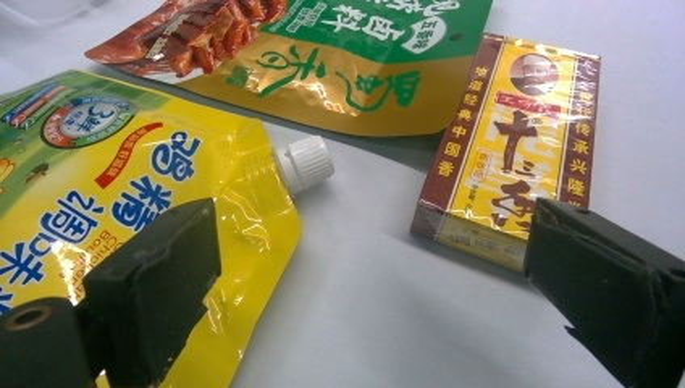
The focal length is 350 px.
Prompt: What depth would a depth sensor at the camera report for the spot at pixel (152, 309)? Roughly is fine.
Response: Maybe 61 millimetres.

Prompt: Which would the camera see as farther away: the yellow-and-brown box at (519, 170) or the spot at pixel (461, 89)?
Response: The spot at pixel (461, 89), I'd say.

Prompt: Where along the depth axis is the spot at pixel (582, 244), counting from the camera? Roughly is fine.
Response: Depth: 72 millimetres.

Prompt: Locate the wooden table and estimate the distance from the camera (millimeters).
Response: I don't see the wooden table anywhere in the frame.

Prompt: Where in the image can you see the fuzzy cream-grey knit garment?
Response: I can't tell, because I don't see any fuzzy cream-grey knit garment.

